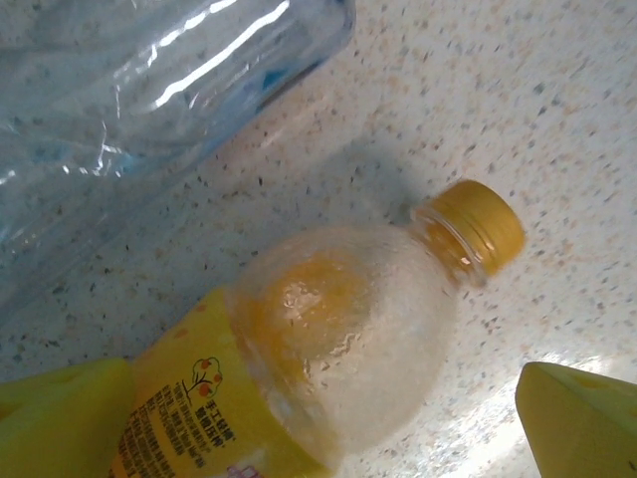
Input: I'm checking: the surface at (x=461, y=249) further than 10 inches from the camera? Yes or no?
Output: No
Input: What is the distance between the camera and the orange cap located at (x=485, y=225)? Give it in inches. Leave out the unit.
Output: 4.4
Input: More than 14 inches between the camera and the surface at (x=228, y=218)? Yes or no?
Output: No
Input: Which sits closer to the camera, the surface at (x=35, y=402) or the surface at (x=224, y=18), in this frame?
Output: surface at (x=35, y=402)
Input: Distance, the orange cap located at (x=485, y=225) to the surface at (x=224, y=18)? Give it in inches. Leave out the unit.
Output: 4.8
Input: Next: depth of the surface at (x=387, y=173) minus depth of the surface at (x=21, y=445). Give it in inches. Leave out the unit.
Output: 3.5
